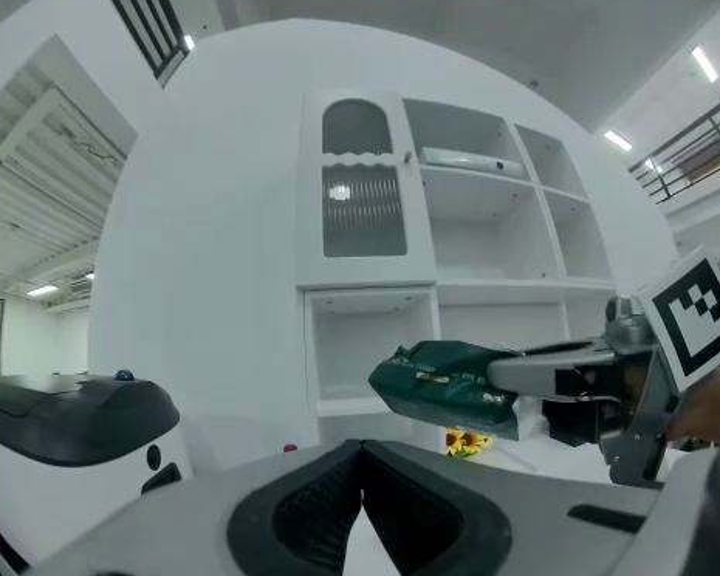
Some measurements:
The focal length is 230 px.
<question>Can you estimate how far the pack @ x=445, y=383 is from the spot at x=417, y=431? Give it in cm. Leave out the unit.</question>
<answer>50.1</answer>
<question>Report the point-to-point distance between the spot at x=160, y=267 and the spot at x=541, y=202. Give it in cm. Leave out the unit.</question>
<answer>133.9</answer>
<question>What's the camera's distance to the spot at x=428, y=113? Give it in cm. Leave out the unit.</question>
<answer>72.0</answer>
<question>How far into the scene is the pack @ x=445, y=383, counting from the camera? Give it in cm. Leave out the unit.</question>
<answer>19.3</answer>
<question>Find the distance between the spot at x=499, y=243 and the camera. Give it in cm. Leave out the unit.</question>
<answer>81.3</answer>
